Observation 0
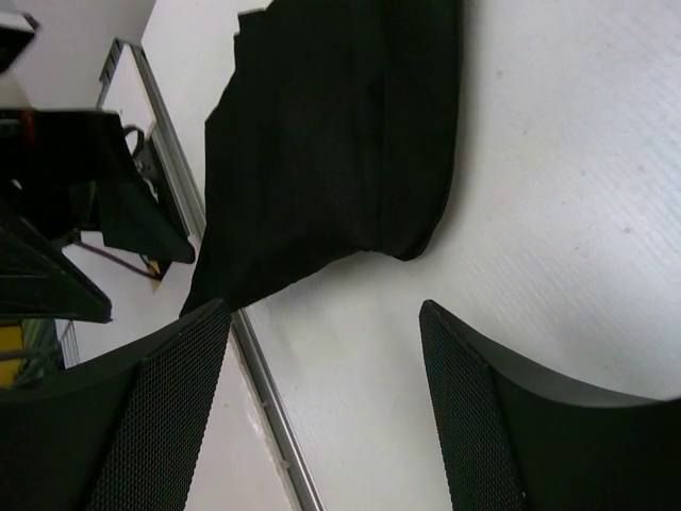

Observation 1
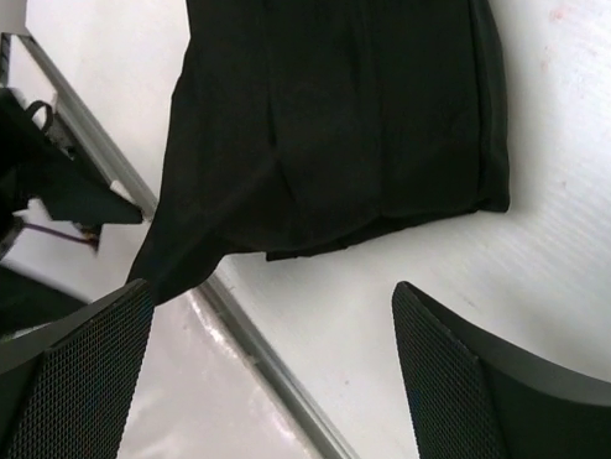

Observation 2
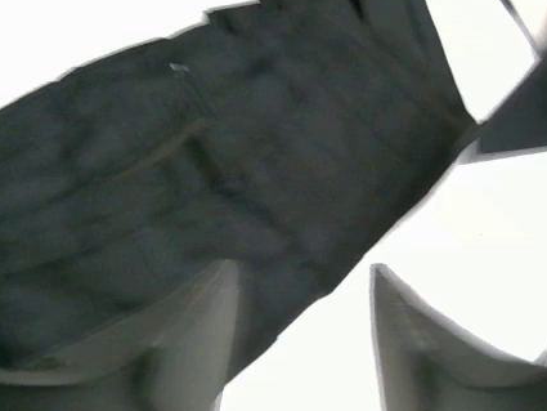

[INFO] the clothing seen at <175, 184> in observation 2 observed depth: 336 mm
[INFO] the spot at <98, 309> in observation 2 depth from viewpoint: 301 mm
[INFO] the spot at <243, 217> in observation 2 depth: 343 mm
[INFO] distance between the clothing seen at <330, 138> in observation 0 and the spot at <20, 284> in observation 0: 186 mm
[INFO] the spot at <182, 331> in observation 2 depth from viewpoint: 98 mm
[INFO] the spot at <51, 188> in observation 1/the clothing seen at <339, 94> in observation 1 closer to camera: The clothing seen at <339, 94> in observation 1
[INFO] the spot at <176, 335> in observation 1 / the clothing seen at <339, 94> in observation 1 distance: 358 mm
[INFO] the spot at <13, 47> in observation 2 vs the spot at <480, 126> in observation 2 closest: The spot at <480, 126> in observation 2
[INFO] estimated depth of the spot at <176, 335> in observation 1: 504 mm
